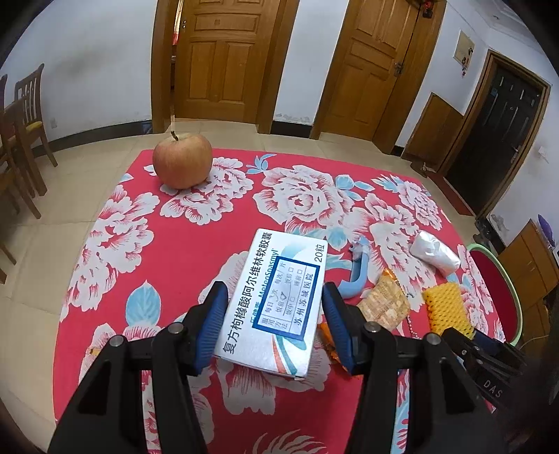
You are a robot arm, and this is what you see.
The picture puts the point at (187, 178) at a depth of 21 cm.
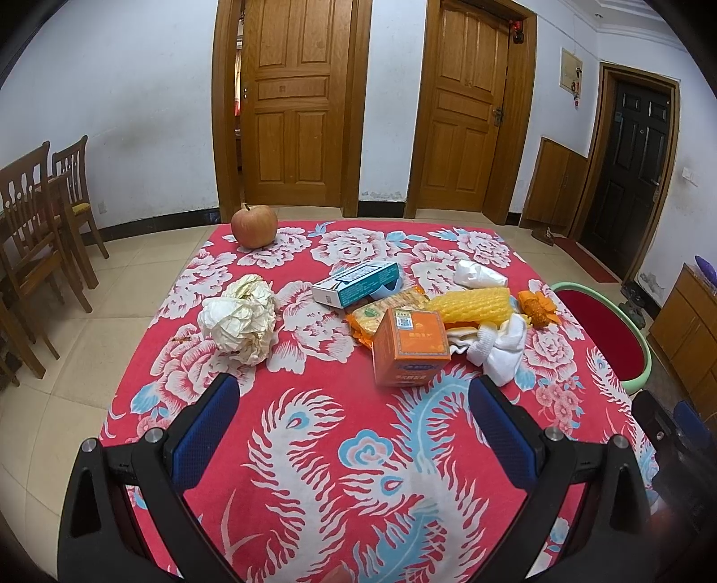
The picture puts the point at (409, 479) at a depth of 16 cm.
